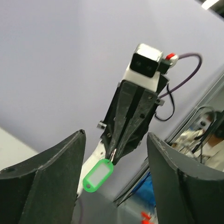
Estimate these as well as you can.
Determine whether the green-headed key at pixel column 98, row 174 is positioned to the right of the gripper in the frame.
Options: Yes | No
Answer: No
